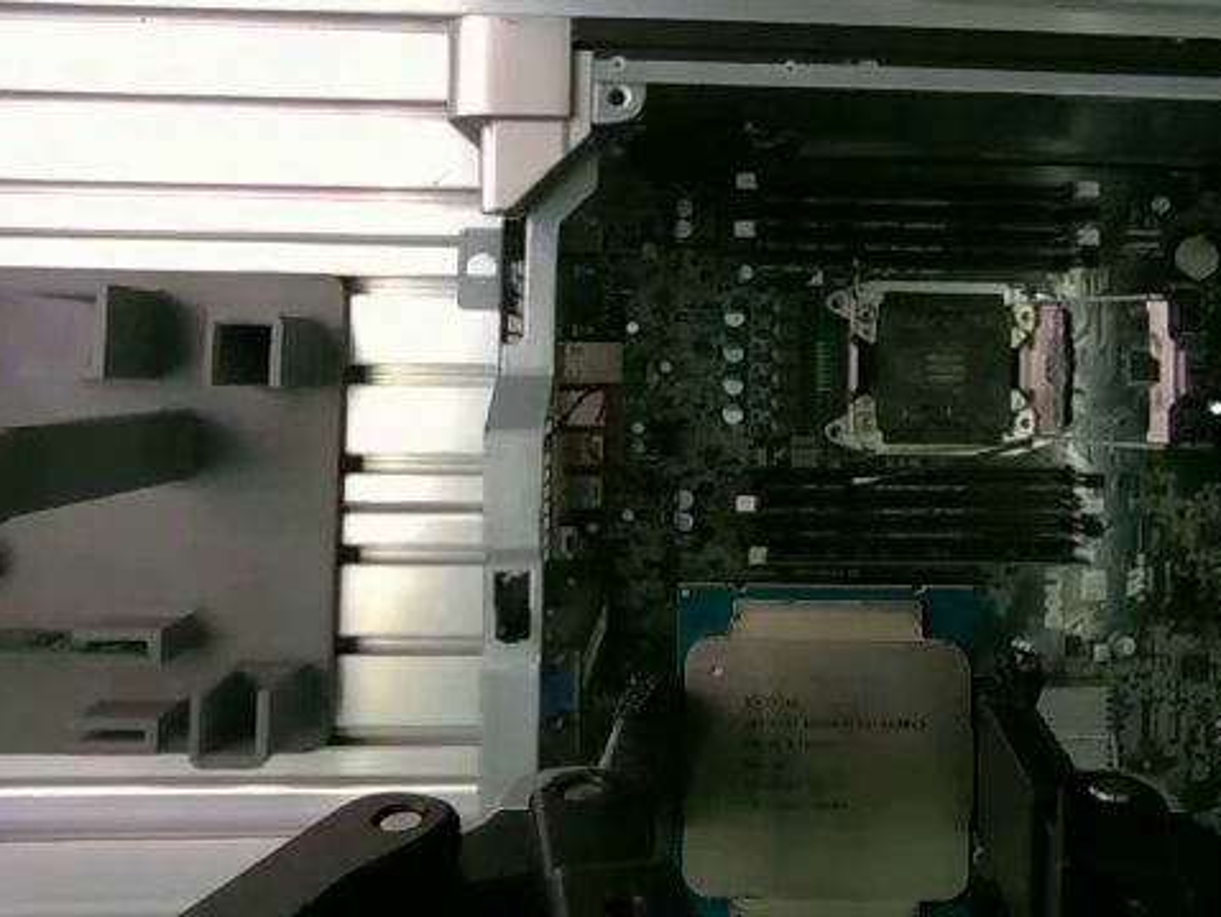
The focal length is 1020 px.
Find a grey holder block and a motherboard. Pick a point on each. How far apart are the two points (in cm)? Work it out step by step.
Grey holder block: at (11, 471), depth ≈ 31.3 cm
Motherboard: at (851, 369), depth ≈ 43.7 cm
Offset in the image plane ≈ 27.4 cm
Depth offset = 43.7 − 31.3 = 12.4 cm
Straight-line distance = √(offset in the image plane² + depth offset²) = √(27.4² + 12.4²) = 30.1 cm
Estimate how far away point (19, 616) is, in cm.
42.8
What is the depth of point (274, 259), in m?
0.447
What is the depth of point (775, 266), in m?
0.442
